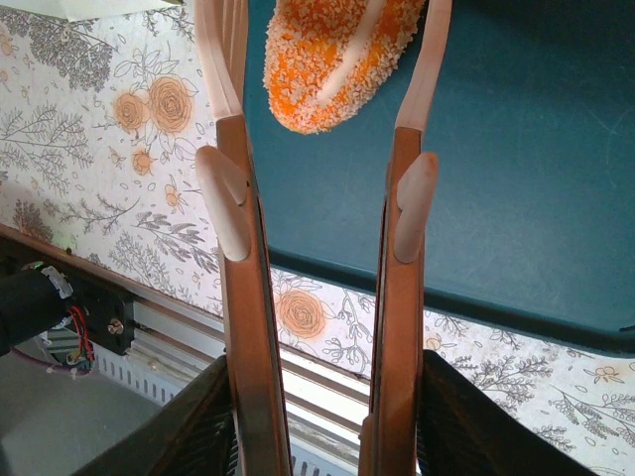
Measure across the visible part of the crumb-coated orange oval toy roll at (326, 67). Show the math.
Physical size ≈ 6.3 cm
Edges: (264, 67), (395, 67)
Size in pixels = 395 − 264 = 131 px
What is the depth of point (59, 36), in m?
0.299
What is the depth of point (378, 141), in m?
0.221
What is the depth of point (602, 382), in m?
0.218
